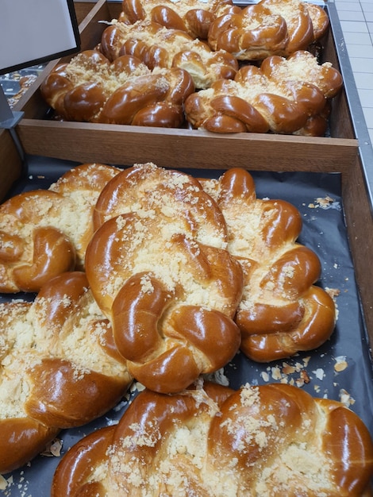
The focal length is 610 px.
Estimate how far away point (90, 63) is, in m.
0.973
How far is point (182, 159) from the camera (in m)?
0.890
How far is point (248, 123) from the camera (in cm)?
86.1
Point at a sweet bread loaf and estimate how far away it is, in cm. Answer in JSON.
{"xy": [165, 276], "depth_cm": 65.5}
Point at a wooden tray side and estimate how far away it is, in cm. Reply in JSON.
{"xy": [186, 148], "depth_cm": 87.3}
